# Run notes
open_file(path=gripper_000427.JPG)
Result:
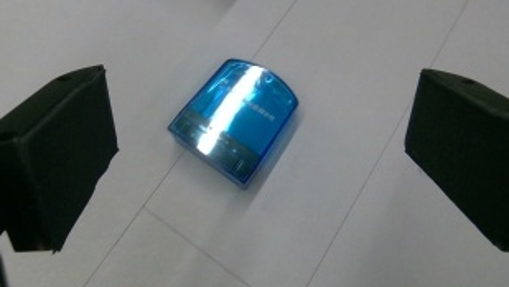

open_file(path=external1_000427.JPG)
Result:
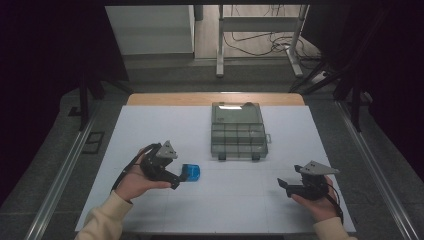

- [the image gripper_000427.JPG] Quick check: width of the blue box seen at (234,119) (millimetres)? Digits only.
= 50
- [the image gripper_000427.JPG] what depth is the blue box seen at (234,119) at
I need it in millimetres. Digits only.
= 188
